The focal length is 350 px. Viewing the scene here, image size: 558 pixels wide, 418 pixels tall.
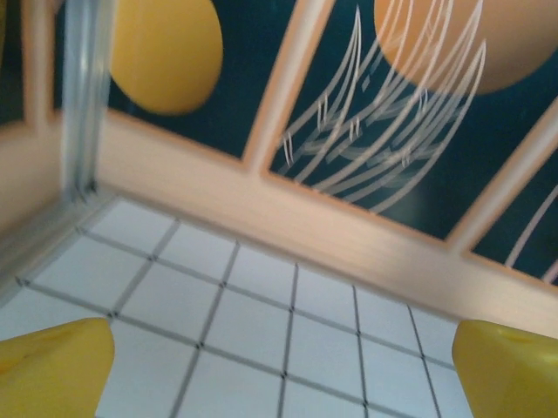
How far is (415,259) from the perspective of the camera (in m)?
0.567

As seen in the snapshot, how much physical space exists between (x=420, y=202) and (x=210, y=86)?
1.157ft

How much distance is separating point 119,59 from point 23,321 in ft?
1.146

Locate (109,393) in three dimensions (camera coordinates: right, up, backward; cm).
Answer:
(-15.1, -16.4, -30.6)

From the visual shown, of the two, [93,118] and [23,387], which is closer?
[23,387]

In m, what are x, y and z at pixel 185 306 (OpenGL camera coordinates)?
(-0.110, -0.115, -0.412)

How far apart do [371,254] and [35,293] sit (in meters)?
0.463

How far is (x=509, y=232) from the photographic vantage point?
53.0 centimetres

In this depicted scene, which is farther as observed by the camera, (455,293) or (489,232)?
(455,293)

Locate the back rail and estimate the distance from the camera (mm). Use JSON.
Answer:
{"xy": [349, 235], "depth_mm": 560}

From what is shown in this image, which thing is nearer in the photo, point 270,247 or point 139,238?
point 139,238

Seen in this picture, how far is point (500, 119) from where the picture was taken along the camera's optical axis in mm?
457

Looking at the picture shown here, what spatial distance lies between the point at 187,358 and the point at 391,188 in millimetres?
362

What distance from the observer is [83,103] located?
0.478m

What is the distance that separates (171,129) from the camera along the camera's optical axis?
51.2 centimetres

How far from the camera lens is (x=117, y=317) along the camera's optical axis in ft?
1.210

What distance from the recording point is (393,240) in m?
0.556

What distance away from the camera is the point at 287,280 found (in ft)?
1.687
